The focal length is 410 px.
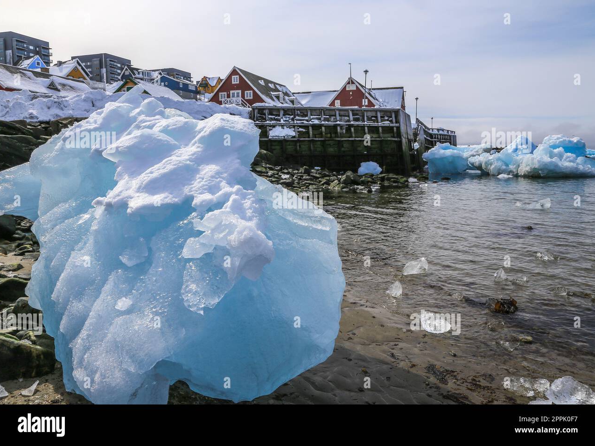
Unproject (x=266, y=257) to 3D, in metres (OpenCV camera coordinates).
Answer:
(-0.20, 0.22, 2.61)

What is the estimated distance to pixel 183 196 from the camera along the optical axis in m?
2.98

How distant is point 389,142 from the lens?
24.4 metres

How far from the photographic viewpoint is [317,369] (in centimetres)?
350

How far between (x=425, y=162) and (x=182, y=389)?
116 ft

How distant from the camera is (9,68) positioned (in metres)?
33.7

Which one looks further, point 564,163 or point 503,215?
point 564,163

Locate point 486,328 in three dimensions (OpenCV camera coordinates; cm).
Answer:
(209, 116, 455)

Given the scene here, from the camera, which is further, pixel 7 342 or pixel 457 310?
pixel 457 310

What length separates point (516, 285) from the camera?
5.96 metres

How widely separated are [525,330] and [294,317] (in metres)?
3.06

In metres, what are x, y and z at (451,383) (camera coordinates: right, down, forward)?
(1.28, 1.33, 3.41)

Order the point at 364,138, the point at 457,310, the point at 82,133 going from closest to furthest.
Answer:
the point at 82,133 → the point at 457,310 → the point at 364,138

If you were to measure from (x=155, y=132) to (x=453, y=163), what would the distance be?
98.0 feet

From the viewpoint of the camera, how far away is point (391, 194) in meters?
17.4

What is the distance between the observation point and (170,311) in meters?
2.58

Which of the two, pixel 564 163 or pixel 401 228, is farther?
pixel 564 163

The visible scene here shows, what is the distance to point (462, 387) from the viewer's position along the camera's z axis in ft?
11.0

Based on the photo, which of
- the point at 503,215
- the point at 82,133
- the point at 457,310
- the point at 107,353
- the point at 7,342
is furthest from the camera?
the point at 503,215

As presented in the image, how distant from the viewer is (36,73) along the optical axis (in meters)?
35.6

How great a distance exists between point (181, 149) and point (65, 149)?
4.66ft

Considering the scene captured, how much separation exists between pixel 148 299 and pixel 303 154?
2181 cm

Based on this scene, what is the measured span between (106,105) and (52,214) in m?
1.44
